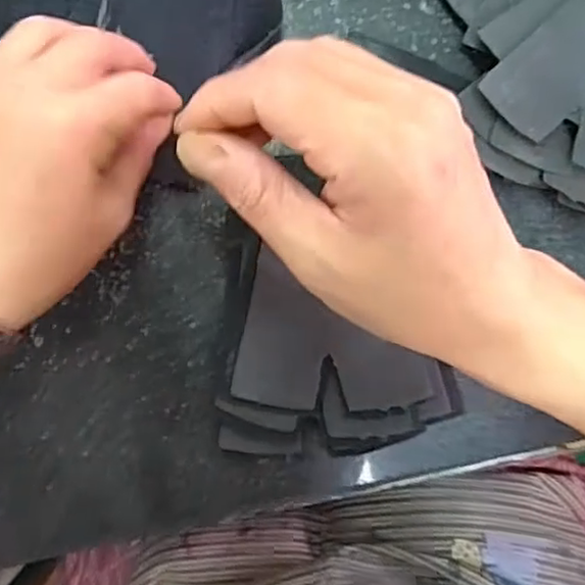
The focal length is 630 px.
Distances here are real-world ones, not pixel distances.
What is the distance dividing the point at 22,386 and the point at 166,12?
184 mm

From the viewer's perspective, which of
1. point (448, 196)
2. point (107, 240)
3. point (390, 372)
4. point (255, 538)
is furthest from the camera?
point (255, 538)

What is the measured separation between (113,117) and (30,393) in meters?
0.156

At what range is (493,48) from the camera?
0.280 metres

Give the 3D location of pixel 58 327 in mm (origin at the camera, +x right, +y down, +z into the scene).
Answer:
(-110, 15, 293)

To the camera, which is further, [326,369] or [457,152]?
[326,369]

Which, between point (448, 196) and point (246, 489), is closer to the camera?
point (448, 196)

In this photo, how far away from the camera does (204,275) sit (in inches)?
11.65

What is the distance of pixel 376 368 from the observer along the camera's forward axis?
0.928ft

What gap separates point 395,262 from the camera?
179mm

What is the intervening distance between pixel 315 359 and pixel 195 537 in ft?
0.586

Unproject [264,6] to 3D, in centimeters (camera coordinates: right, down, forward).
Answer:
(-1.2, -13.3, 27.5)

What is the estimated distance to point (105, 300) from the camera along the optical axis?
29.4cm

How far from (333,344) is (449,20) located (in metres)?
0.164

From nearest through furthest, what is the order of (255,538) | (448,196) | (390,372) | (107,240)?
(448,196) → (107,240) → (390,372) → (255,538)

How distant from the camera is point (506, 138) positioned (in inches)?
11.27

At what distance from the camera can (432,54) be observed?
0.299 m

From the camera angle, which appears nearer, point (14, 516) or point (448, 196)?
point (448, 196)

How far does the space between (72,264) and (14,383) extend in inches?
4.57

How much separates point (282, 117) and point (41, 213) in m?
0.084

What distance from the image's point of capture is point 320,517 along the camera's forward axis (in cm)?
40.4

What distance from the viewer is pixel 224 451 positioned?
0.300 m

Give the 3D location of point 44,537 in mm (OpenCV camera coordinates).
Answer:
(-113, 106, 299)
